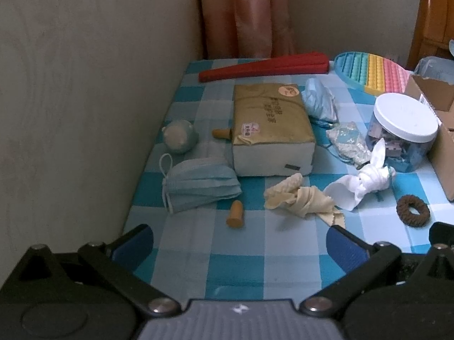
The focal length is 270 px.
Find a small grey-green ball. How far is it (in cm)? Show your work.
Position in the image: (178, 137)
Edges: (171, 122), (189, 151)
Apparent span = sqrt((189 - 171)^2 + (151 - 122)^2) = 34 px
Real span ≈ 4.5 cm
Depth = focal length * real span / apparent span = 270 * 4.5 / 34 = 35.7 cm
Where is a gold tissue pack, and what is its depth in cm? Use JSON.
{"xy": [270, 128], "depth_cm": 29.8}
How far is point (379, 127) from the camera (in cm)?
31.1
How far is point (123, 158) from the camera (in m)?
0.29
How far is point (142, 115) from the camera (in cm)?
34.1
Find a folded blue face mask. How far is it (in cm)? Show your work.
Position in the image: (200, 183)
Edges: (162, 185), (230, 167)
Apparent span = sqrt((230 - 162)^2 + (185 - 167)^2) = 70 px
Real span ≈ 8.0 cm
Depth = focal length * real span / apparent span = 270 * 8.0 / 70 = 30.9 cm
